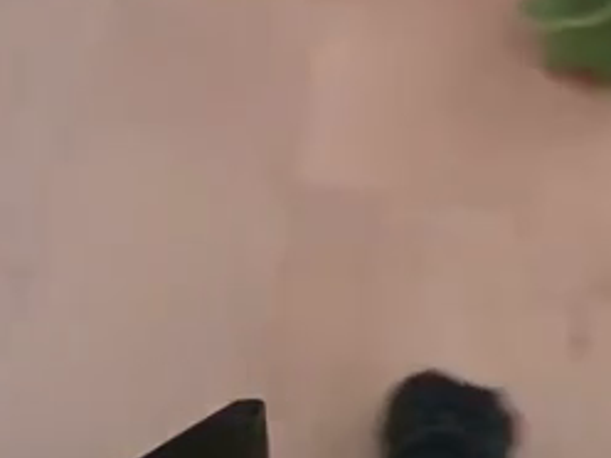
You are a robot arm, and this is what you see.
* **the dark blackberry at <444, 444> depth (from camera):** 12.3 cm
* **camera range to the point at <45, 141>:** 15.9 cm
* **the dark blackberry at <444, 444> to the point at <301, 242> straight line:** 4.9 cm
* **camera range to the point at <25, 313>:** 13.9 cm
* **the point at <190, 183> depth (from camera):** 15.7 cm
